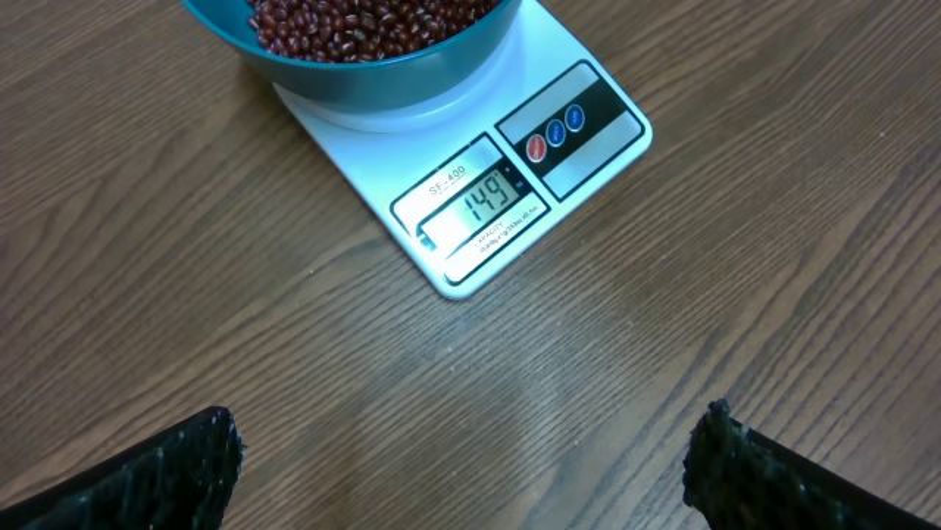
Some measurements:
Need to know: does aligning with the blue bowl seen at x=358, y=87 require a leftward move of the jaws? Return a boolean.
true
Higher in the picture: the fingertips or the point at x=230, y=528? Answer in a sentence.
In the picture, the fingertips appear higher than the point at x=230, y=528.
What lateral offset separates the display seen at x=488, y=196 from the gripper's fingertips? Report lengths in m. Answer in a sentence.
It's 0.009 m right.
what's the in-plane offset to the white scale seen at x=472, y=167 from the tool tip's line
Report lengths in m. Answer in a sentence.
Move 0.001 m right and 0.007 m up to align with the white scale.
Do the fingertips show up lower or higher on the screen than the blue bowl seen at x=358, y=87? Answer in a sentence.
In the picture, the fingertips appear lower than the blue bowl seen at x=358, y=87.
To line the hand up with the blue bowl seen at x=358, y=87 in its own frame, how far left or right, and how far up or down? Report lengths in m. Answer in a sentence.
The alignment correction needed for the blue bowl seen at x=358, y=87 in the end effector's frame is 0.047 m left and 0.052 m up.
